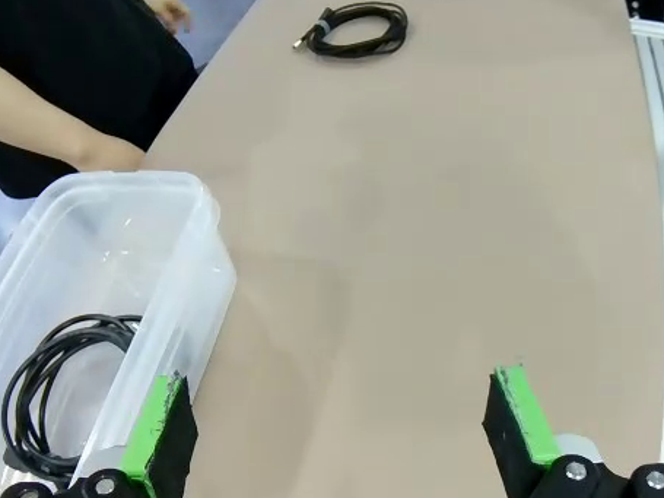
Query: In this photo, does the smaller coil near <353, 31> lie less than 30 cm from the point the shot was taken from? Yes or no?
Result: No
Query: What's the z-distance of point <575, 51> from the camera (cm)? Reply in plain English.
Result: Close to 58 cm.
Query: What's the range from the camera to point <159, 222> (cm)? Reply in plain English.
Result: Maybe 47 cm.
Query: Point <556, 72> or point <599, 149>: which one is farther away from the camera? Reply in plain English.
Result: Farther: point <556, 72>
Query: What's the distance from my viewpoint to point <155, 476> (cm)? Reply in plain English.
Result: About 10 cm from the camera.
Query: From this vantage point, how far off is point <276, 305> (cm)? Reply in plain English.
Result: Roughly 47 cm from the viewpoint.
